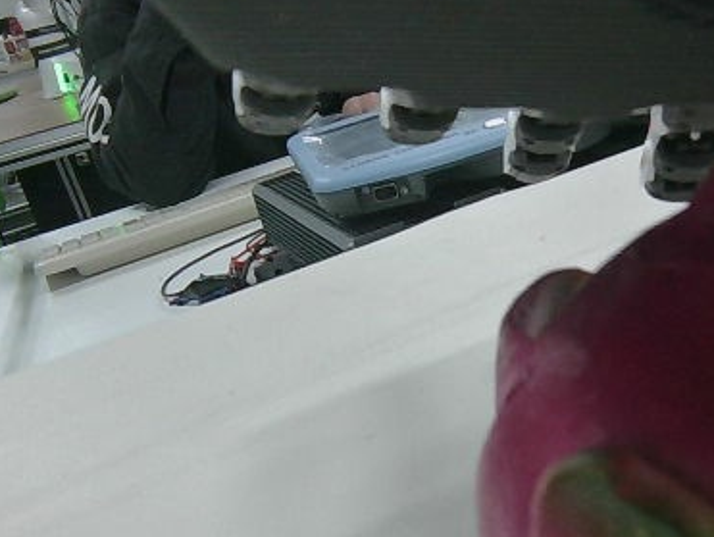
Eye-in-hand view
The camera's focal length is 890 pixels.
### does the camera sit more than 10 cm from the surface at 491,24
nope

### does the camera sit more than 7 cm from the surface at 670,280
yep

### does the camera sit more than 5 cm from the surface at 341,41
yep

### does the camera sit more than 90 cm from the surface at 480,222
nope

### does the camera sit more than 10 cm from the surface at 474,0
nope

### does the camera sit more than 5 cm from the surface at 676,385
yep

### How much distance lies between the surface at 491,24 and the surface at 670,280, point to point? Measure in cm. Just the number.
3.7

